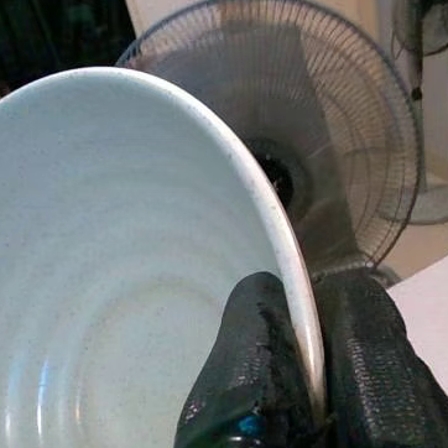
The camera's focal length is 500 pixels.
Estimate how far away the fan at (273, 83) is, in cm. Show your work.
Real span: about 37.6 cm
Edges: (199, 2), (403, 224)
Span in pixels = sqrt((403 - 199)^2 + (224 - 2)^2) = 301 px
Distance from the camera = focal length * real span / span in pixels = 500 * 37.6 / 301 = 62.5 cm
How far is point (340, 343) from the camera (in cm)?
6.9
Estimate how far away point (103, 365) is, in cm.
15.2
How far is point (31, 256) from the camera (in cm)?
15.5
